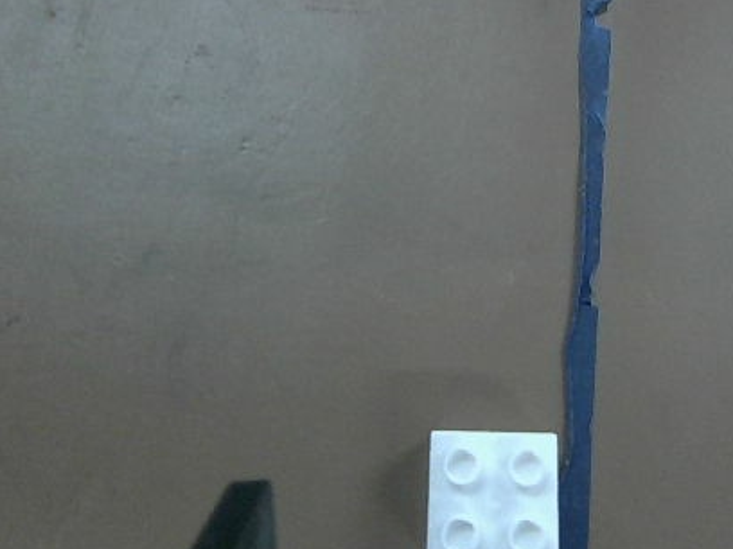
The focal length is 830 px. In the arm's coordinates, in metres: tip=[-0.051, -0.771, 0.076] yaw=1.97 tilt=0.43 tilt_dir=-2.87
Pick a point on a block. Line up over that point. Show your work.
Block: at (491, 512)
Spot straight below the gripper: (503, 499)
Gap right in the image ≈ -0.002 m
Gap up in the image ≈ -0.002 m
Image right, in the arm's axes = (cos(yaw), sin(yaw)) = (cos(1.97), sin(1.97)) = (-0.389, 0.921)
Image up, in the arm's axes = (-sin(yaw), cos(yaw)) = (-0.921, -0.389)
Move = gap right × image right + gap up × image up = -0.002 × (-0.389, 0.921) + (-0.002) × (-0.921, -0.389) = (0.003, -0.001) m
Target = tip + move = (-0.051, -0.771) + (0.003, -0.001) = (-0.048, -0.772) m
Distance to move = √(0.003² + (-0.001)²) = 0.003 m
Lined up before moving (within 0.02 m)? 0.003 < 0.02, so yes
